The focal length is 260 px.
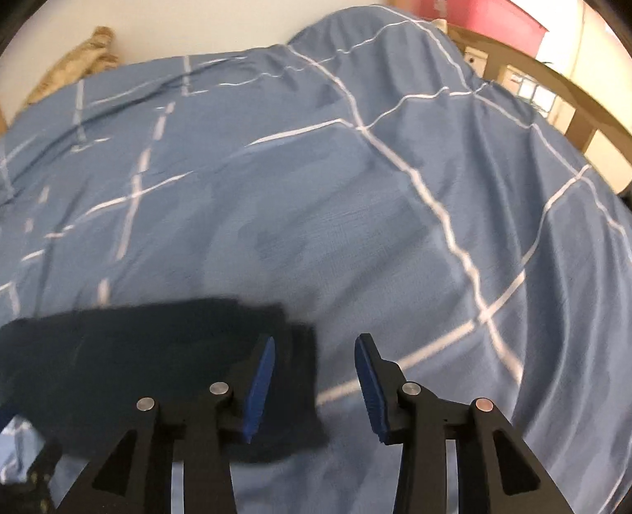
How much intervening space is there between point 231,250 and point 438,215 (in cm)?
17.7

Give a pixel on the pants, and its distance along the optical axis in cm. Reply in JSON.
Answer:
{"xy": [144, 358], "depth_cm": 15.2}

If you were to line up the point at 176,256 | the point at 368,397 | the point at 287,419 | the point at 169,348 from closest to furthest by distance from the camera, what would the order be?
the point at 368,397 < the point at 287,419 < the point at 169,348 < the point at 176,256

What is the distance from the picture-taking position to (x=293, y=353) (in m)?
0.162

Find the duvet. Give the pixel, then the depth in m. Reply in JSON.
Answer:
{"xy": [352, 184], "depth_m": 0.243}

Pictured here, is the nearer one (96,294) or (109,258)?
(96,294)

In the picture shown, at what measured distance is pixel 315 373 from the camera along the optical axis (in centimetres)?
15.2

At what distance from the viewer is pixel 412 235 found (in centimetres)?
19.0

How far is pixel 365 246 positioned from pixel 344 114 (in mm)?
221

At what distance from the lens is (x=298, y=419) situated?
0.134m

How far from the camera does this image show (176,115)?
36.0cm

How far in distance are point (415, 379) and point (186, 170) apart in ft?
1.101

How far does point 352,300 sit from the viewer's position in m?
0.176

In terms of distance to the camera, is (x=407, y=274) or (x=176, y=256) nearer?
(x=407, y=274)

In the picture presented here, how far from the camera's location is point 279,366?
15.6 cm

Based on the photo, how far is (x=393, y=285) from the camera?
0.174 meters

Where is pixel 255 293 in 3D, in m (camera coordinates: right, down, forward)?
(-0.046, 0.028, 0.190)

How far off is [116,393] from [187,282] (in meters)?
0.117

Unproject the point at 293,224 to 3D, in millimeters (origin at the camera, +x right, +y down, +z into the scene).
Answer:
(-19, -28, 221)
